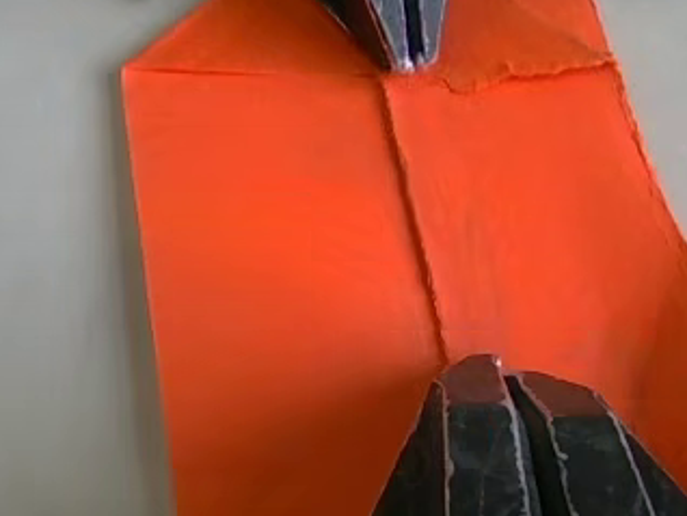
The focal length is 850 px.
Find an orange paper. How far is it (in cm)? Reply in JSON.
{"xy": [355, 229], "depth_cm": 11.3}
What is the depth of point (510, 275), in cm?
11.4
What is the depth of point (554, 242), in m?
0.116
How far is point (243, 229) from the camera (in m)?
0.110
